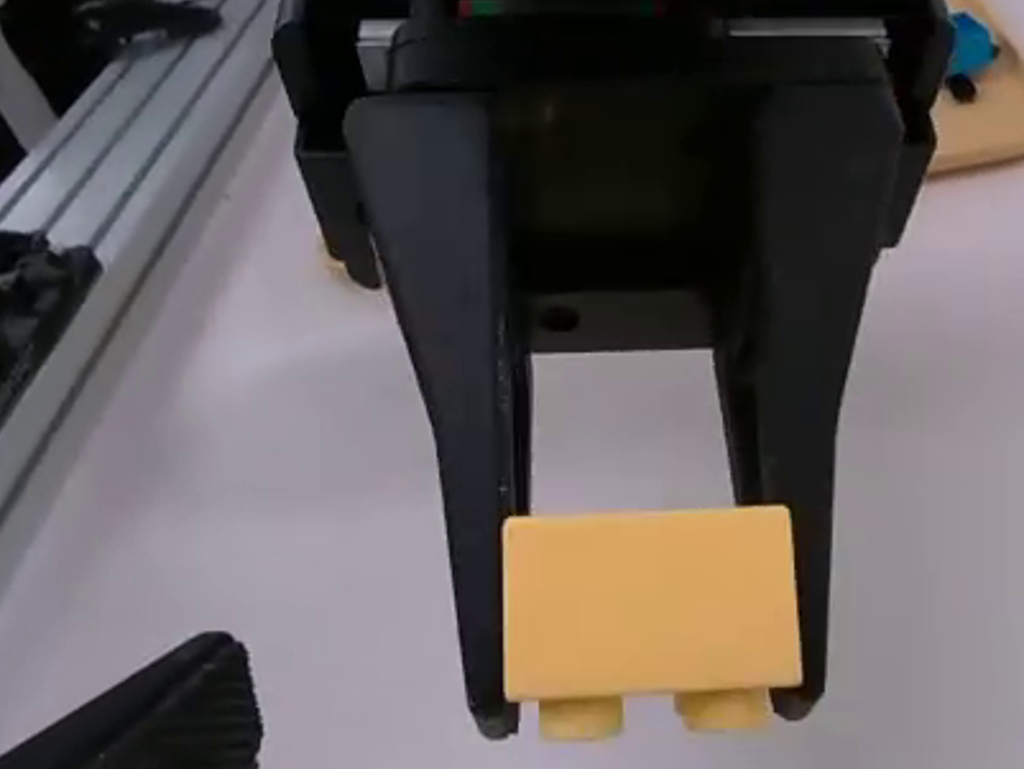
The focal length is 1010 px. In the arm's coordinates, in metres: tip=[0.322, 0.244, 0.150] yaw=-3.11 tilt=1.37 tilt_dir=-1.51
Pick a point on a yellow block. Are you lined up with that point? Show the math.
Yellow block: at (655, 601)
Spot straight below the gripper: below the picture
Offset right in the picture ≈ -0.003 m
Offset up in the picture ≈ 0.014 m
Picture right, in the arm's axes = (cos(yaw), sin(yaw)) = (cos(-3.11), sin(-3.11)) = (-1.000, -0.032)
Picture up, in the arm's axes = (-sin(yaw), cos(yaw)) = (0.032, -1.000)
Move = offset right * picture right + offset up * picture up = -0.003 * (-1.000, -0.032) + 0.014 * (0.032, -1.000) = (0.003, -0.014) m
Target = tip + move = (0.322, 0.244) + (0.003, -0.014) = (0.325, 0.230) m
Length of the move = sqrt(0.003^2 + (-0.014)^2) = 0.014 m
Lined up (within 0.02 m)? 0.014 < 0.02, so yes
